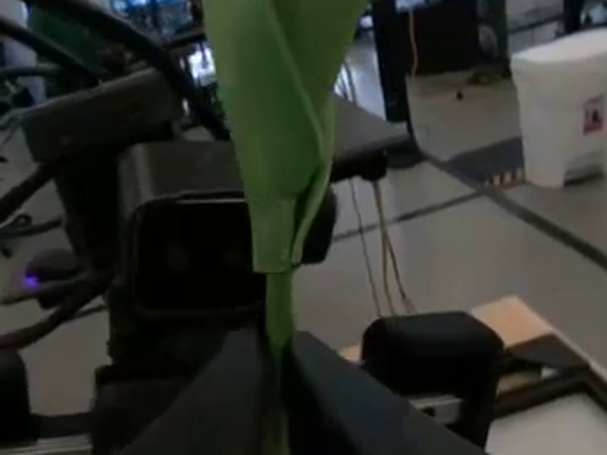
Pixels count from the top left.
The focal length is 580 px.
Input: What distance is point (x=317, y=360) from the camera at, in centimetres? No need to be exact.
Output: 9 cm
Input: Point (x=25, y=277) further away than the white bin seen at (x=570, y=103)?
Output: no
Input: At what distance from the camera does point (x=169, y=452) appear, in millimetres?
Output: 59 mm
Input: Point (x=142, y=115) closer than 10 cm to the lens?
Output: no
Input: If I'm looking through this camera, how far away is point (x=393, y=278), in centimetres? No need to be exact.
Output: 252 cm
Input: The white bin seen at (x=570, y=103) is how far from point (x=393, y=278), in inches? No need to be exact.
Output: 45 in
